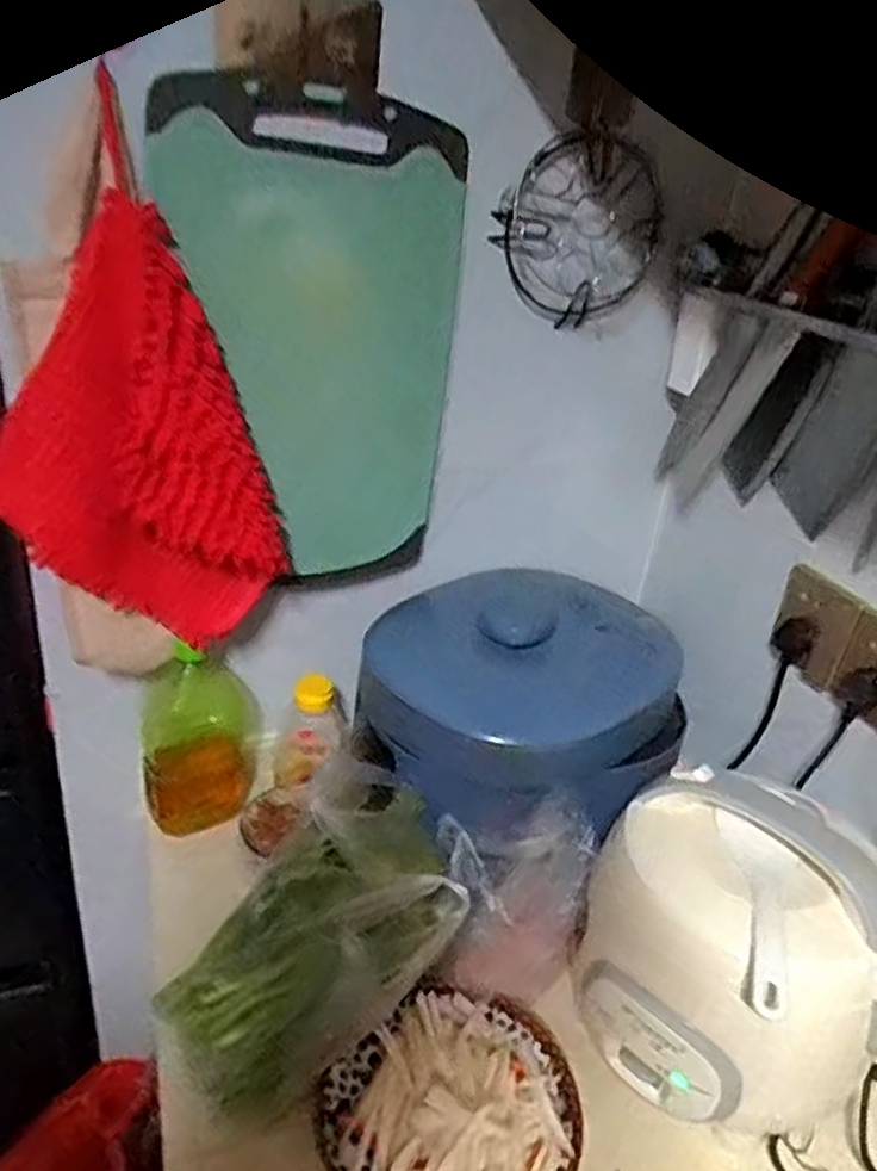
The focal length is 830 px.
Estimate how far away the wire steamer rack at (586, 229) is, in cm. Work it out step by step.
Edge pixels: (573, 128), (573, 330)
True span ≈ 19.3 cm
Apparent span = 330 − 128 = 202 px
Distance from the camera = focal length × true span / apparent span = 830 × 19.3 / 202 = 79.3 cm
